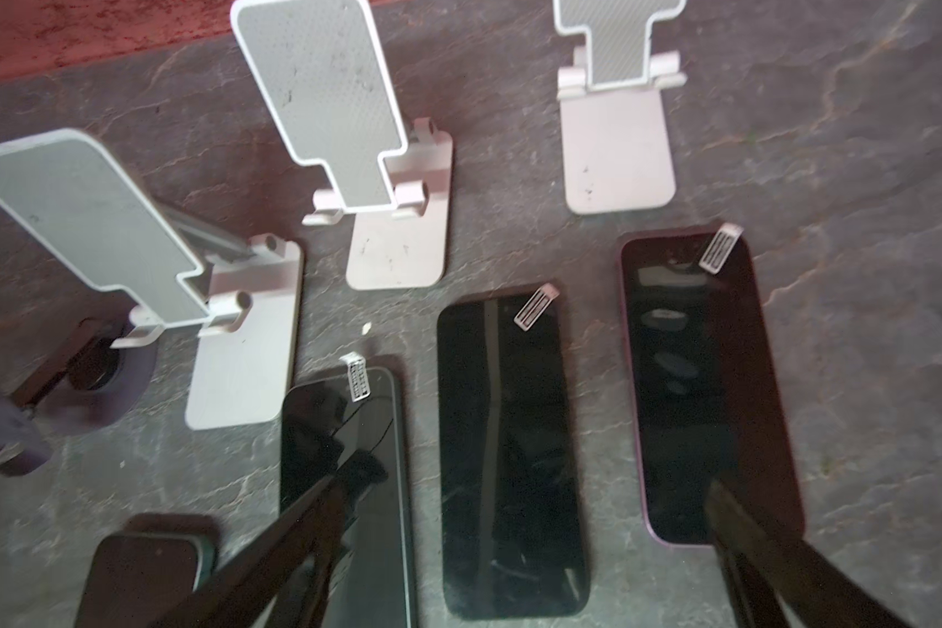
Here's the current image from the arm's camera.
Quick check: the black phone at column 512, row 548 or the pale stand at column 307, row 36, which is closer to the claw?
Looks like the black phone.
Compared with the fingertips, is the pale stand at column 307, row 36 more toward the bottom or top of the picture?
The pale stand at column 307, row 36 is nearer the top of the picture than the fingertips.
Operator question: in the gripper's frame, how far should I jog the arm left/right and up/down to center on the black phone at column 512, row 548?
Move 0.002 m to the left and 0.101 m down.
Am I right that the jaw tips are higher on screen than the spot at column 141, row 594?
Yes.
